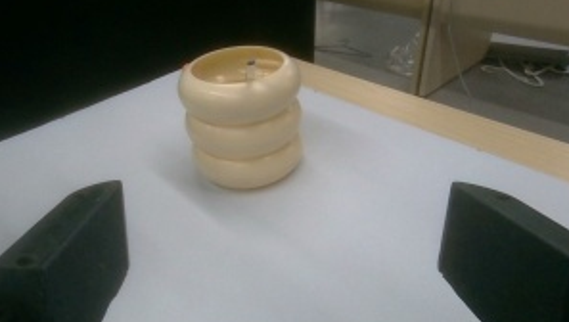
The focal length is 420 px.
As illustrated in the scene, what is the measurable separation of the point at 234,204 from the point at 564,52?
2263mm

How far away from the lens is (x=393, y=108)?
521mm

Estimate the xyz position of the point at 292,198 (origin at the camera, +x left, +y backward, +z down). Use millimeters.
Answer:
(-6, -356, 32)

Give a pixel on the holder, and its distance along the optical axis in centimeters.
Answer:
(244, 117), 32.2 centimeters

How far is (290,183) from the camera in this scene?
0.374 m

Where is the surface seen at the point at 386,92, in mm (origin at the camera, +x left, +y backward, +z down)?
(-129, -554, -87)

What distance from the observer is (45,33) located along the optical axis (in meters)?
0.856

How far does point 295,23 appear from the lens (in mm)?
1410

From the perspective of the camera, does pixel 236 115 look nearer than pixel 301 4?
Yes

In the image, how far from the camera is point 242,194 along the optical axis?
363 mm

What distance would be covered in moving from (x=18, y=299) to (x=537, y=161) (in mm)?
456

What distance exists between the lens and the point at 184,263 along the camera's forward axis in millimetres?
299

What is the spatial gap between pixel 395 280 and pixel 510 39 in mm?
2259

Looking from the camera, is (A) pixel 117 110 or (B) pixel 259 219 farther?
(A) pixel 117 110

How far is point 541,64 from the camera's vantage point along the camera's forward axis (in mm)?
2156

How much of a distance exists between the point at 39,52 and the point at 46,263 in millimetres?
977

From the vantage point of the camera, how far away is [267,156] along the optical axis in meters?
0.350

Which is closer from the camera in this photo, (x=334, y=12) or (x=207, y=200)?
(x=207, y=200)
